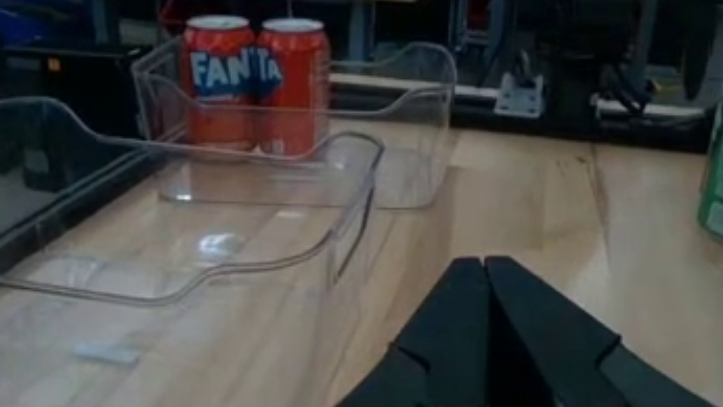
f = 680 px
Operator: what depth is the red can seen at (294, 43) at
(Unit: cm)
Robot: 60 cm
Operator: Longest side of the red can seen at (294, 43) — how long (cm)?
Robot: 12 cm
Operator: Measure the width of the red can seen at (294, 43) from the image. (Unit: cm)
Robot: 6 cm
